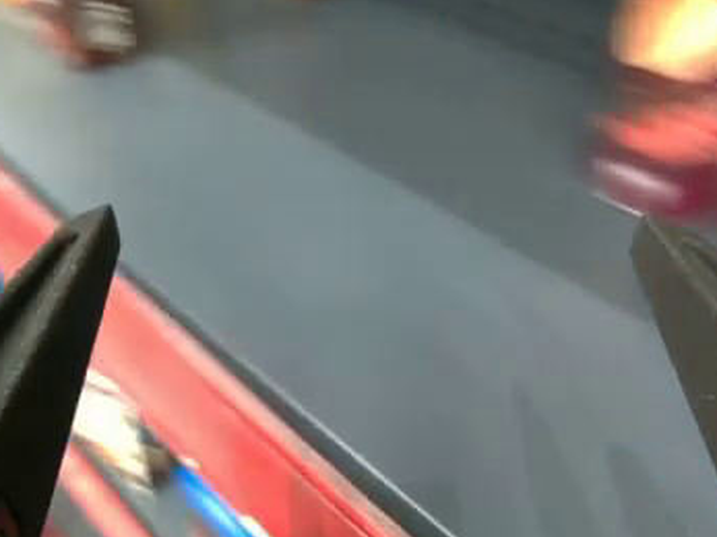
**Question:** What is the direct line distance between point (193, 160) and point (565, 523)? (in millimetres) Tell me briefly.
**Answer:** Around 237 millimeters, point to point.

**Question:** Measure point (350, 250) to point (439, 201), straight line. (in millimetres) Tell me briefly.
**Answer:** About 55 millimeters apart.

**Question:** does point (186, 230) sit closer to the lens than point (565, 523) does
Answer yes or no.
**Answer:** No.

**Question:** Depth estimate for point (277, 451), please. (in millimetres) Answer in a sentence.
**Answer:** The depth is 255 millimeters.

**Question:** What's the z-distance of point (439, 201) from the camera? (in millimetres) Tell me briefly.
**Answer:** 327 millimeters from the camera.

